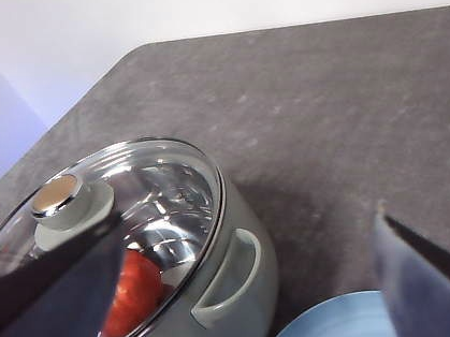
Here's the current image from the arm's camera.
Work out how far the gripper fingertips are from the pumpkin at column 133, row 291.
That's about 308 mm.
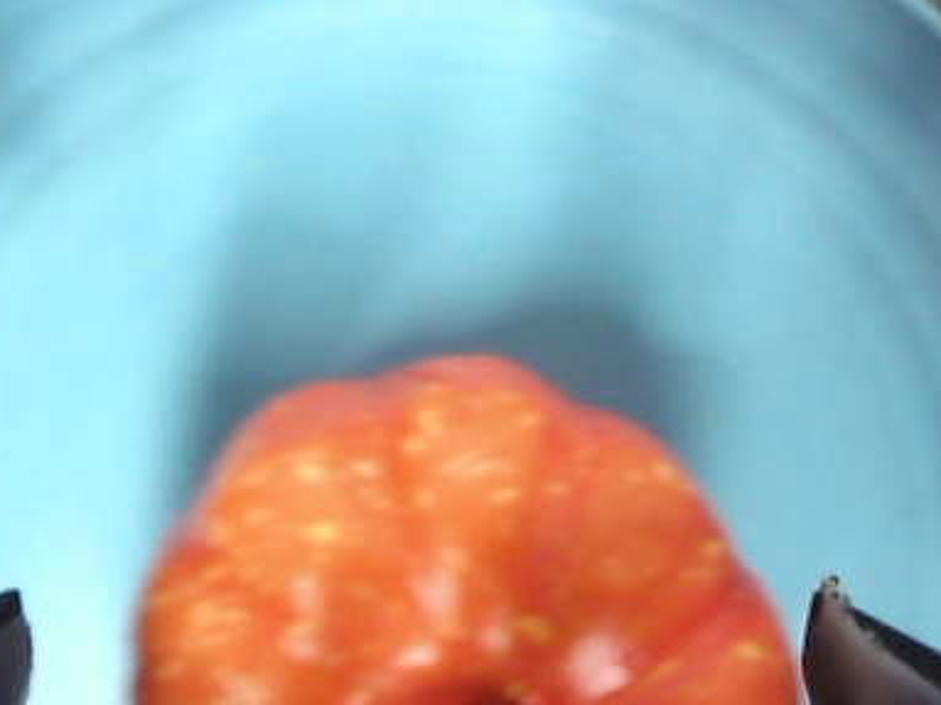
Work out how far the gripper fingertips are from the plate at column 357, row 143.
That's about 73 mm.
